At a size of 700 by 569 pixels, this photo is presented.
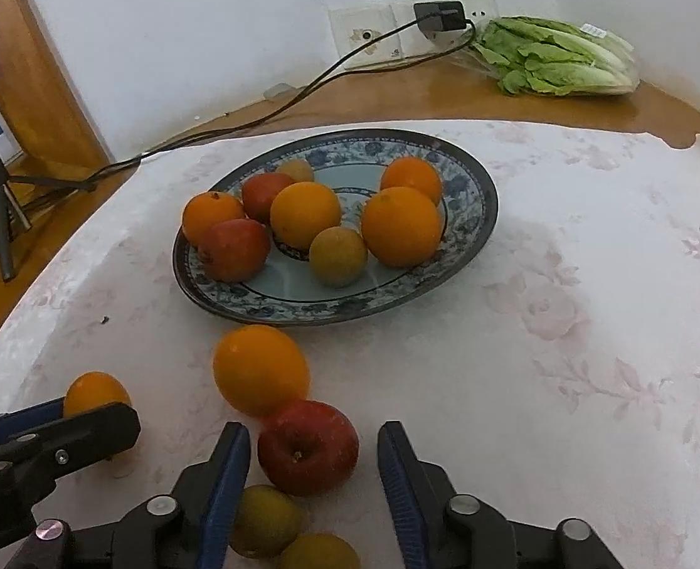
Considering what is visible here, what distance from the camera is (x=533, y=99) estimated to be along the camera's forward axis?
0.335 m

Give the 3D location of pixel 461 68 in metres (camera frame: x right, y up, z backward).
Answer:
(0.146, 0.280, -0.427)

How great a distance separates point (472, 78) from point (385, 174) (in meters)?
0.305

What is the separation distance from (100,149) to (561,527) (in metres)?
0.557

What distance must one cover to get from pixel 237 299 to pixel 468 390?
0.109m

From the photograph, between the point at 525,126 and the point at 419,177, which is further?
the point at 525,126

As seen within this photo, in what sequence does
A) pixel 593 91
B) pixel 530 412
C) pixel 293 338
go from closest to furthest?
pixel 530 412 < pixel 293 338 < pixel 593 91

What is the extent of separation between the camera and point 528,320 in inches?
5.91

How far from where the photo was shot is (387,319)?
0.162 m

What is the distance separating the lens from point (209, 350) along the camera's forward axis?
16.7 cm

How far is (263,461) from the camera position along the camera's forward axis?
104mm

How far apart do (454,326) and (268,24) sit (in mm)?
449

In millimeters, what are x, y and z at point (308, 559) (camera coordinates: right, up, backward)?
(-10, -73, -84)

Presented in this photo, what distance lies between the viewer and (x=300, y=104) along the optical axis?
40.7 centimetres

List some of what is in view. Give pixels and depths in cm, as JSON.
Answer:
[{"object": "blue-patterned plate", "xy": [472, 226], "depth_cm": 17.6}, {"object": "red apple", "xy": [309, 446], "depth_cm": 10.1}]

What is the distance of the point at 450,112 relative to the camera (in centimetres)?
32.5

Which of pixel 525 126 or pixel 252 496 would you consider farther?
pixel 525 126

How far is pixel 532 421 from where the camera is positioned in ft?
0.393
